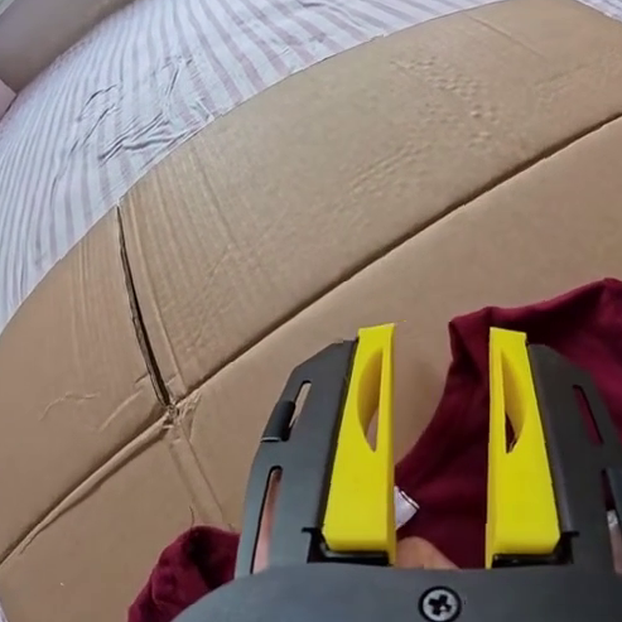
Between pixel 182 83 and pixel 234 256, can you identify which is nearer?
pixel 234 256

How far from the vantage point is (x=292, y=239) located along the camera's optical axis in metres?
0.310

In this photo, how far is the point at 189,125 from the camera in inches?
19.86

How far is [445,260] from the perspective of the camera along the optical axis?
256mm

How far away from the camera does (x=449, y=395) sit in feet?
0.697

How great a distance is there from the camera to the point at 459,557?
0.571 feet

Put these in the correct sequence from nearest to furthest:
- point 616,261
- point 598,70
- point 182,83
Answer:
point 616,261 < point 598,70 < point 182,83

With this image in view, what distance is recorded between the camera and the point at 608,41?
0.290m

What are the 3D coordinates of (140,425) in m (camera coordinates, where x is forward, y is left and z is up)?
(0.304, 0.158, -0.097)

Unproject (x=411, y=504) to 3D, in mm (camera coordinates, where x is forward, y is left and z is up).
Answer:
(197, -57, -121)

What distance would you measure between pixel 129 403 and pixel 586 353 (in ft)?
1.247

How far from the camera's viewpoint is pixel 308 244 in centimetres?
30.3

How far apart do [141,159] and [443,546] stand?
2.001 ft

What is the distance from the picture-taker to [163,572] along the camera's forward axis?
23.1cm

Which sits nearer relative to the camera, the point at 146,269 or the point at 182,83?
the point at 146,269

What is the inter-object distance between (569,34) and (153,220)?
22.80 inches

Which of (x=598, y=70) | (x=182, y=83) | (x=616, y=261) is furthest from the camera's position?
(x=182, y=83)

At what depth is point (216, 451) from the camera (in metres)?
0.270

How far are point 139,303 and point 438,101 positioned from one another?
0.362 metres

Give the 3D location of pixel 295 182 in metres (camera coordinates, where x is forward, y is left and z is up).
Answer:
(0.334, 0.019, 0.121)

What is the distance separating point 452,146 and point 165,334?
1.021 ft

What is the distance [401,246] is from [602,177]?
0.199 meters

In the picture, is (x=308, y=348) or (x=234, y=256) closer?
(x=308, y=348)
